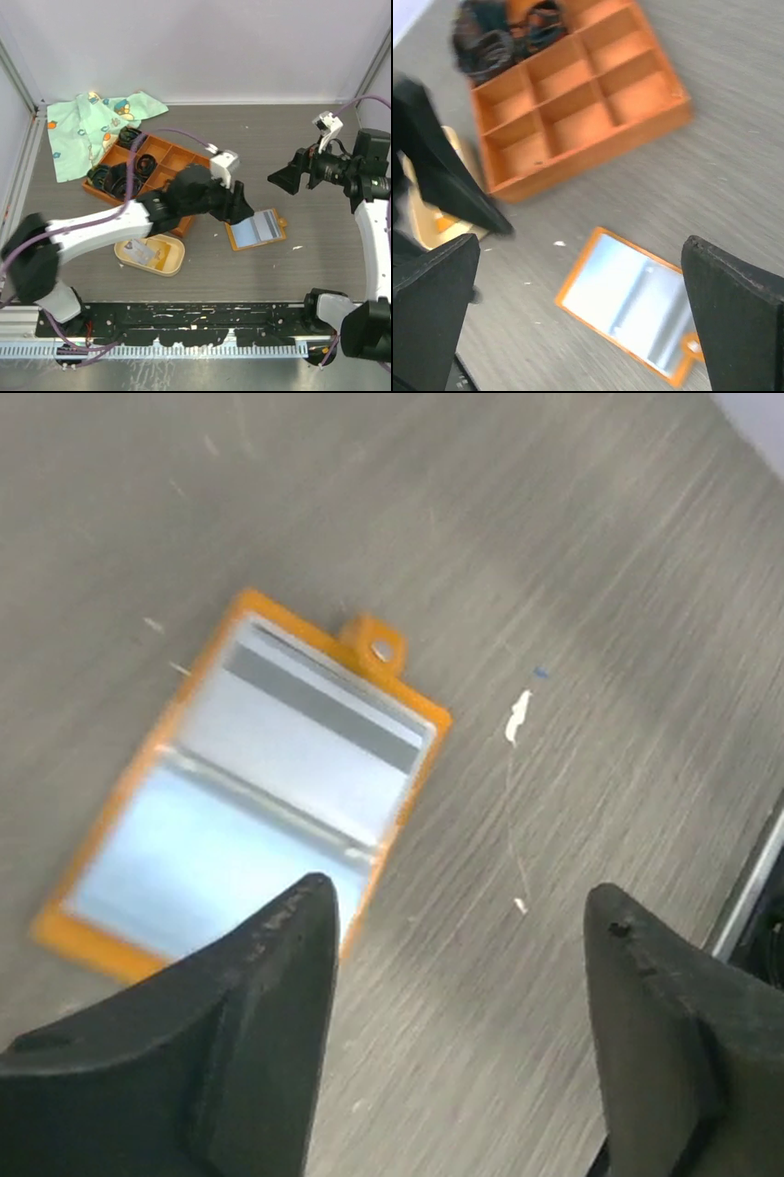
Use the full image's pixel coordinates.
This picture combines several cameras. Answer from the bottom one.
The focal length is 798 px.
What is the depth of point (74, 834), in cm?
27.9
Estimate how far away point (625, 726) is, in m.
0.41
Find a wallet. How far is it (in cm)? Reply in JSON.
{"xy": [243, 787], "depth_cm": 30.4}
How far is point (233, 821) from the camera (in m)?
0.30
